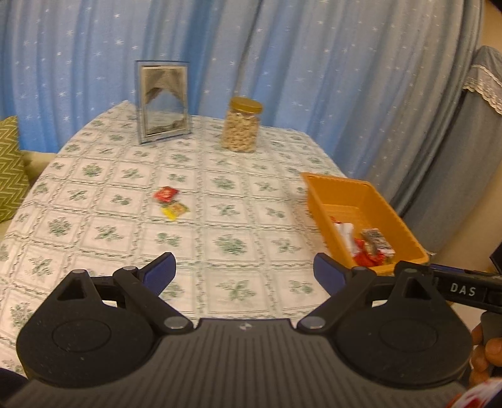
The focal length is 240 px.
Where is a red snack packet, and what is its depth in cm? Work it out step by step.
Position in the image: (165, 193)
Endpoints: (158, 202), (172, 187)
Apparent size = sqrt((172 - 158)^2 + (202 - 187)^2) = 21 px
Actual size: about 3.9 cm
Depth = focal length * actual size / apparent size = 240 * 3.9 / 21 = 44.6 cm
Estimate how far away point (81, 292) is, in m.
0.074
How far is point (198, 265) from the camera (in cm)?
33.2
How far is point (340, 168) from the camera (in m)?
1.128
